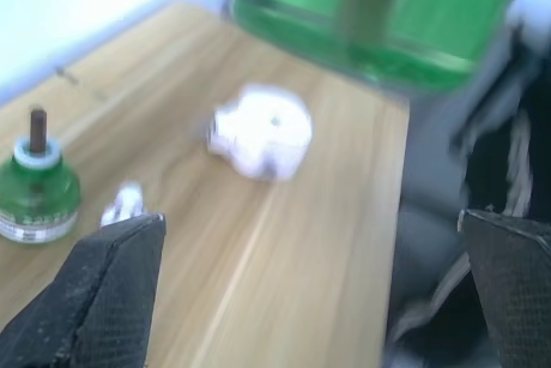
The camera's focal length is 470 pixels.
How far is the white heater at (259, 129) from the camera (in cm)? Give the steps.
Physical size ≈ 7.3 cm
Opposite edges: (215, 112), (307, 149)
Size in the image = √((307 - 215)² + (149 - 112)²) = 99 px
Distance from the camera = focal length × physical size / size in the image = 470 × 7.3 / 99 = 34.7 cm
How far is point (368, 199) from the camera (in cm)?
39.0
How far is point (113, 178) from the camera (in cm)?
31.3
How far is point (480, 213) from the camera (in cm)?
10.1
